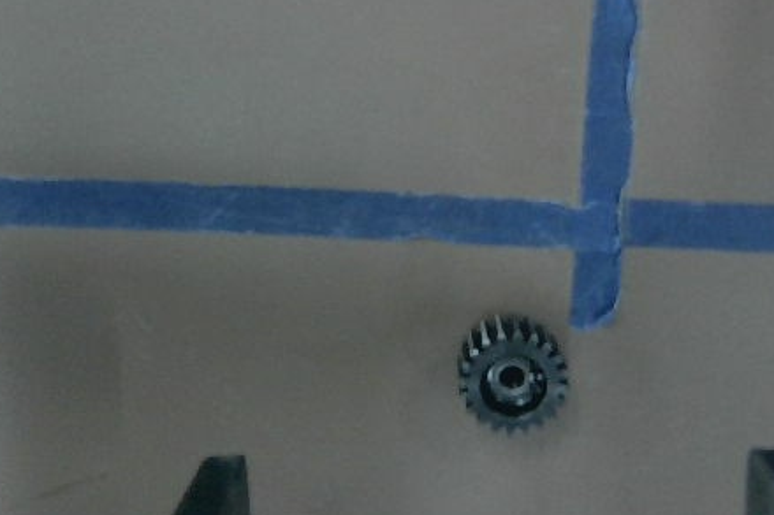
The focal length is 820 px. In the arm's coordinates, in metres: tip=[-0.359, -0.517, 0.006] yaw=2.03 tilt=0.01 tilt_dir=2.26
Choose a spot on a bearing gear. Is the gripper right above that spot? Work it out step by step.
Bearing gear: at (512, 375)
Spot straight below the gripper: (486, 440)
Gap right in the image ≈ 0.004 m
Gap up in the image ≈ 0.016 m
Image right, in the arm's axes = (cos(yaw), sin(yaw)) = (cos(2.03), sin(2.03)) = (-0.443, 0.896)
Image up, in the arm's axes = (-sin(yaw), cos(yaw)) = (-0.896, -0.443)
Move = gap right × image right + gap up × image up = 0.004 × (-0.443, 0.896) + 0.016 × (-0.896, -0.443) = (-0.016, -0.004) m
New position = tip + move = (-0.359, -0.517) + (-0.016, -0.004) = (-0.375, -0.521) m
Distance to move = √((-0.016)² + (-0.004)²) = 0.016 m
Lined up (within 0.02 m)? 0.016 < 0.02, so yes
